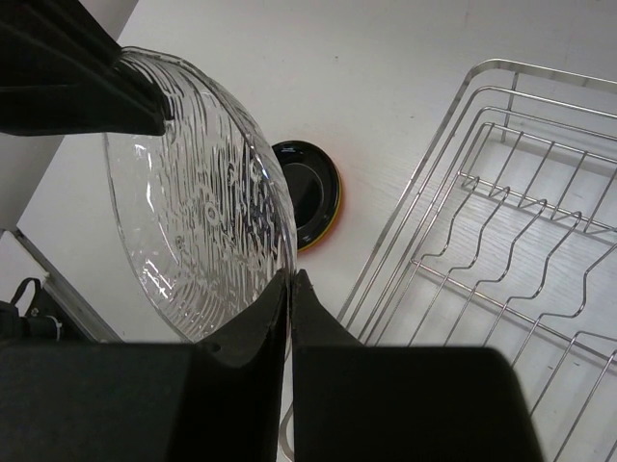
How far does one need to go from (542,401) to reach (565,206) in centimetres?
19.3

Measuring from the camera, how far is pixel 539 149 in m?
0.40

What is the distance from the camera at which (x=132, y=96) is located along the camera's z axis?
17.3cm

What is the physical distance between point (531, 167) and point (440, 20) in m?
0.23

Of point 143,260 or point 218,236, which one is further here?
point 143,260

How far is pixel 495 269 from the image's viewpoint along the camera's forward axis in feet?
1.29

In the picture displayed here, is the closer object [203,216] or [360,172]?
[203,216]

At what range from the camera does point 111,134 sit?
0.20m

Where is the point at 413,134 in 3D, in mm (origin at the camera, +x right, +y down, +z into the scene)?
(128, -126, 463)

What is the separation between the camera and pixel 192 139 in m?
0.18

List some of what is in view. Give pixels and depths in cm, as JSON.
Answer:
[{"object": "orange plate", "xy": [335, 213], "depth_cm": 45.7}]

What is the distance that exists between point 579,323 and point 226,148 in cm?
36.6

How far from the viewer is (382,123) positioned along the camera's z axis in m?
0.48

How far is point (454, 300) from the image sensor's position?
40.3 centimetres

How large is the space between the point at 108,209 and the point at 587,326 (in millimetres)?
709

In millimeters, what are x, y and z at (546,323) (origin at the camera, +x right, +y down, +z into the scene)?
(231, 85, 364)

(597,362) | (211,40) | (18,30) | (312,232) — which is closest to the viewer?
(18,30)

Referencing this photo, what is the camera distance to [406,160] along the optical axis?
459 millimetres
